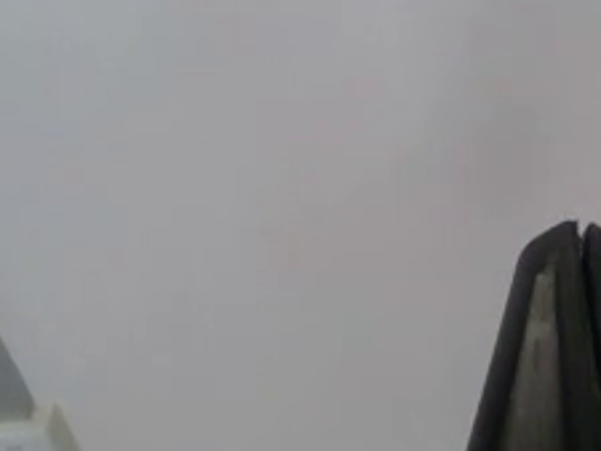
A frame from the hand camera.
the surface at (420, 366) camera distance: 815 mm
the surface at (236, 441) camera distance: 899 mm
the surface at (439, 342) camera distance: 793 mm
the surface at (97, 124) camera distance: 690 mm
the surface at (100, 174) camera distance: 717 mm
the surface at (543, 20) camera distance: 600 mm
